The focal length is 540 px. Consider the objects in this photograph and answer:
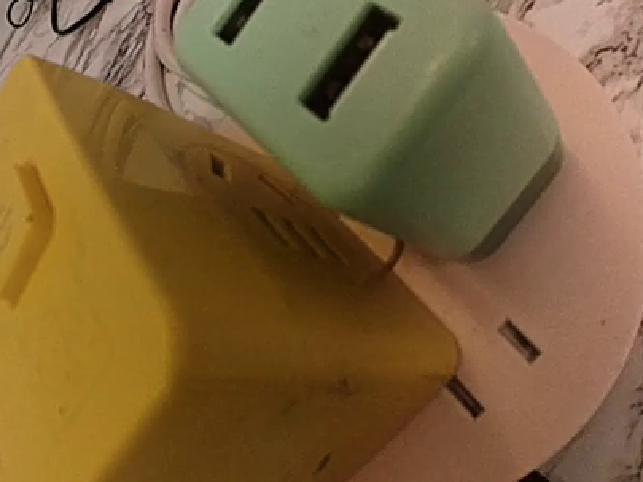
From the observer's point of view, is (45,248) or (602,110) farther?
(602,110)

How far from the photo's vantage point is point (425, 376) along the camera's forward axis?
7.5 cm

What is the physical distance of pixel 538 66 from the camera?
0.088m

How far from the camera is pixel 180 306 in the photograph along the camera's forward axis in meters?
0.040

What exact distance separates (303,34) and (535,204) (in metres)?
0.050

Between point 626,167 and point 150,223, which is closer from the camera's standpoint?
point 150,223

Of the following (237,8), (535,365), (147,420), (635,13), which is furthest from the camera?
(635,13)

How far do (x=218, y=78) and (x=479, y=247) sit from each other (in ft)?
0.146

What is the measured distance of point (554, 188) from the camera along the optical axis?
0.081 metres

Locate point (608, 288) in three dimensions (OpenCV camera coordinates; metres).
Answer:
(0.044, 0.007, 0.075)

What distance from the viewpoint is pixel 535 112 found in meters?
0.063

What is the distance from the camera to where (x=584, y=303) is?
7.7 centimetres

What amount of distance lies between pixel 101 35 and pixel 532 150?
0.737ft

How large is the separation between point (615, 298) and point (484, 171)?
0.034 m

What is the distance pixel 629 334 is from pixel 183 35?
3.01 inches

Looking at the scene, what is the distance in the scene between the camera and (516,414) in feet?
0.261

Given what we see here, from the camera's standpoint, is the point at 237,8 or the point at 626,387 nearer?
the point at 237,8

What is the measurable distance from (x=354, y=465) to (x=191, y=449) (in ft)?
0.162

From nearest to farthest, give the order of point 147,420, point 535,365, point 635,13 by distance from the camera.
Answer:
point 147,420 → point 535,365 → point 635,13

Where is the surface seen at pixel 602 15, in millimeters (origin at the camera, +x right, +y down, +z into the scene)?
(67, -52, 108)

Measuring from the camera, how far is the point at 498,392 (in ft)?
0.267

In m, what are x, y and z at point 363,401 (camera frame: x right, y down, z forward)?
(0.005, 0.020, 0.065)

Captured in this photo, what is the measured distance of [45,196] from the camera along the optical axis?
0.051 meters
